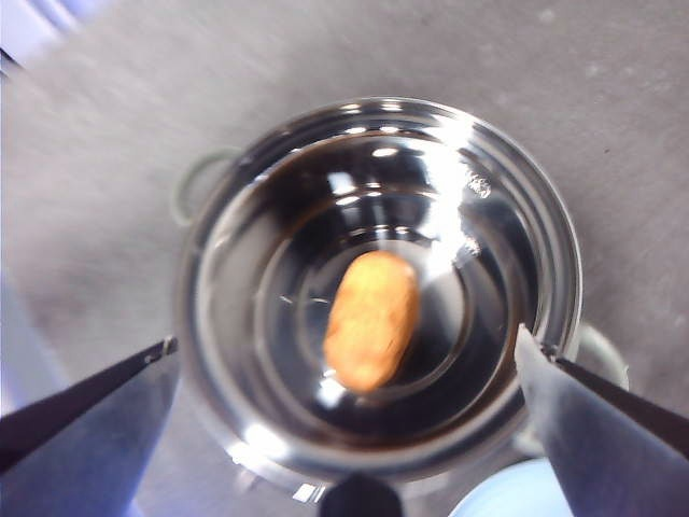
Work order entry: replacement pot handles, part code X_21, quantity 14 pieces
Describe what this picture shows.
A gripper is positioned over a shiny metal pot that has a single orange-brown, potato-like object inside it, on a grey surface.

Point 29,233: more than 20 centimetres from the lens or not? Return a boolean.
true

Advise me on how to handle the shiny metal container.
Grip it firmly by the rim or a side handle and keep it level so the item inside doesn't roll out.

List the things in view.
A shiny metal pot, an orange-brown oblong object, gripper fingers, a grey surface and part of a pale blue object at the bottom edge.

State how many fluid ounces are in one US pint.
16 fluid ounces

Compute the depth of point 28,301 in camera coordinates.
46.8 centimetres

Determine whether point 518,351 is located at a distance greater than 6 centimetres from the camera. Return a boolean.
true

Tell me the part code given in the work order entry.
X_21

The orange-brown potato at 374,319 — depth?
30.5 centimetres

